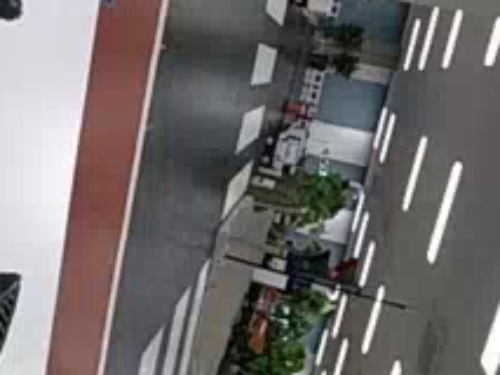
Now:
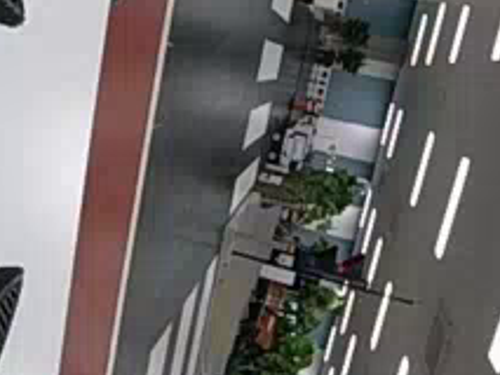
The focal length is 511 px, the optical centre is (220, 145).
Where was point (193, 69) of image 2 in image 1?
[185, 72]
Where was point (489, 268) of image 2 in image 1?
[482, 273]
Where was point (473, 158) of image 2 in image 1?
[465, 162]
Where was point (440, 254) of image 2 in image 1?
[432, 259]
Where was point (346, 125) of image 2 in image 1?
[339, 129]
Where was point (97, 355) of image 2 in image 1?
[87, 360]
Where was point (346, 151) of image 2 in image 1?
[339, 155]
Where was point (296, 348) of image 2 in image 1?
[289, 352]
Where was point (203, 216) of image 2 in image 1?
[195, 219]
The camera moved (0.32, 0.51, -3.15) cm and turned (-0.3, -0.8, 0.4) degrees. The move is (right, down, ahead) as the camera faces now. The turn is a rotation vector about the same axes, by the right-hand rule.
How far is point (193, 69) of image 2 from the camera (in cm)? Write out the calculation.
In image 1: (185, 72)
Lens distortion: small
With the camera's turn undone = (185, 72) rotated by (0.3, 0.8, -0.4) degrees = (192, 70)
Shift in x = 192 - 193 = -1 px, too small to triangulate
Depth ≈ 389.9 cm
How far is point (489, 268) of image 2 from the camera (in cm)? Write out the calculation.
In image 1: (482, 273)
Lens distortion: small
With the camera's turn undone = (482, 273) rotated by (0.3, 0.8, -0.4) degrees = (492, 269)
Shift in x = 492 - 489 = 3 px, too small to triangulate
Depth ≈ 458.5 cm
